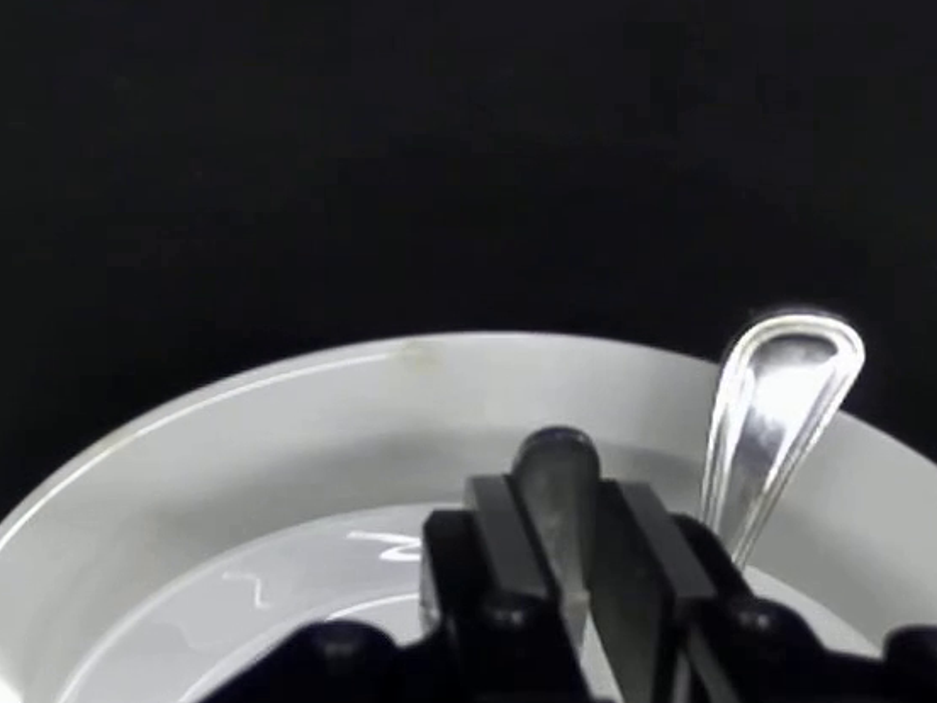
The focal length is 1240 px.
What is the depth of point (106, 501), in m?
0.229
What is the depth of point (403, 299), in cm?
22.2
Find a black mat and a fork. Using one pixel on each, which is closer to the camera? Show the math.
Black mat: at (114, 109), depth ≈ 21.3 cm
Fork: at (785, 391), depth ≈ 18.6 cm
Compare the depths: 18.6 < 21.3
Closer to the camera: fork
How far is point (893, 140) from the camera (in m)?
0.199
